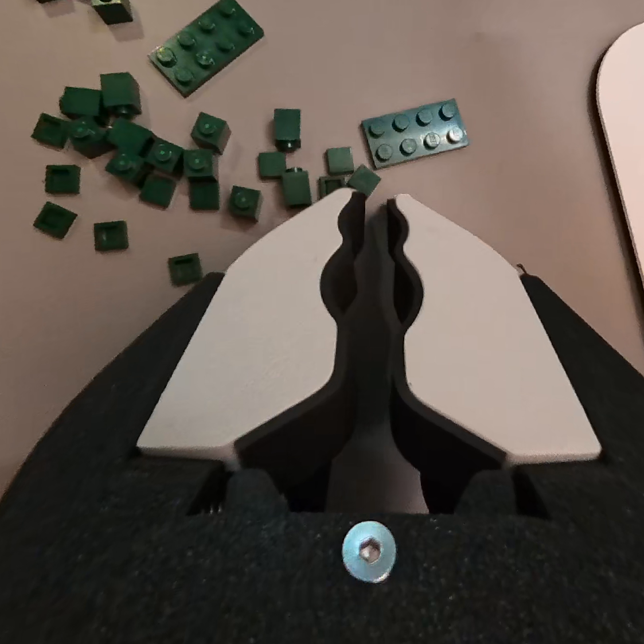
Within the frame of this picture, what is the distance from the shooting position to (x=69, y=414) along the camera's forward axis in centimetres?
7.6

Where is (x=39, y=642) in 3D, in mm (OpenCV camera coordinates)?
(-25, 28, 53)

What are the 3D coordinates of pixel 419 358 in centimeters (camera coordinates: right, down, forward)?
(1.7, 0.5, 7.7)

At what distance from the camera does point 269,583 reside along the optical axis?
2.13 inches

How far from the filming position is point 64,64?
135 mm

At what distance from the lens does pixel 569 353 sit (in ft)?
0.25

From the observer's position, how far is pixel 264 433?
0.07 meters

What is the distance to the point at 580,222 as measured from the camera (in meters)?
0.14

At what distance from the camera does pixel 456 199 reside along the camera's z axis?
141mm

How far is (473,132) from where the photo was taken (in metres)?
0.14

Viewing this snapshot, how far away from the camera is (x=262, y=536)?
0.06 metres

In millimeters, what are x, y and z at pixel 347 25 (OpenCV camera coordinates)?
(9, -98, 135)
